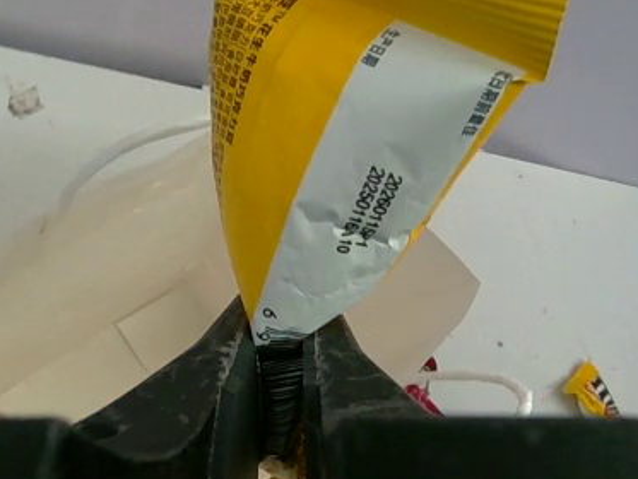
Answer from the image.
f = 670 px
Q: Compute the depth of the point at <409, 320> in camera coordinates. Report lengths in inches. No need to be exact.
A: 12 inches
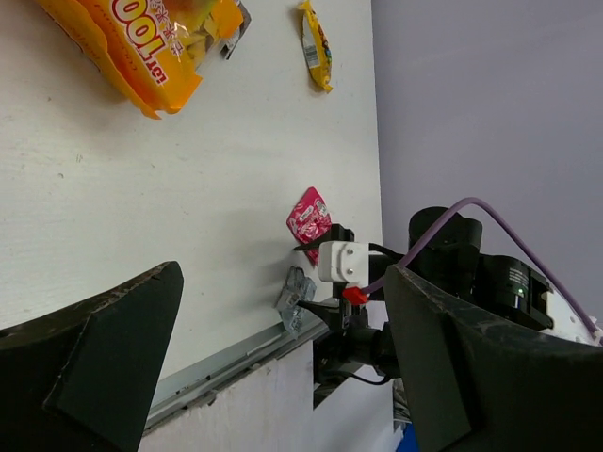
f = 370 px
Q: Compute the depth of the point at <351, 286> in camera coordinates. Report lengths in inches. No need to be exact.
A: 15 inches
